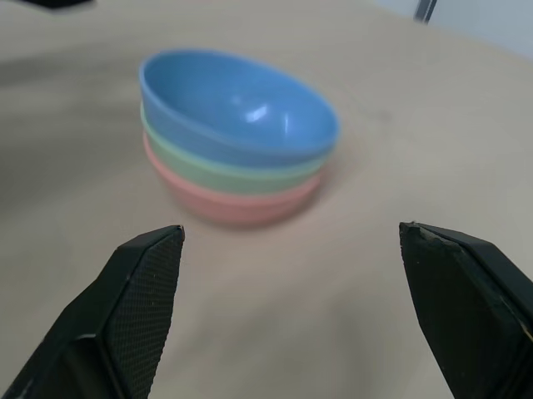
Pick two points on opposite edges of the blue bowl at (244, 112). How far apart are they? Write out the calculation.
Physical size ≈ 13.8 cm
Edges: (142, 90), (338, 133)
Apparent size = √((338 - 142)² + (133 - 90)²) = 201 px
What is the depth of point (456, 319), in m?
0.071
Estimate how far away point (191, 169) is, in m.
0.196
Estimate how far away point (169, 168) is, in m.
0.206
